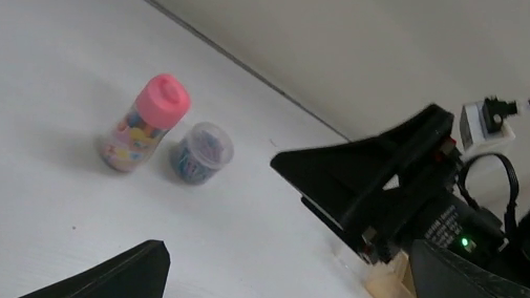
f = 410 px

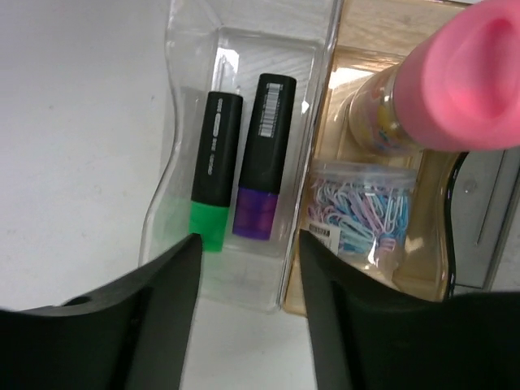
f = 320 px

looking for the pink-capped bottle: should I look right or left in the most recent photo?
Right
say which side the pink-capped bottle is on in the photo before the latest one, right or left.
Left
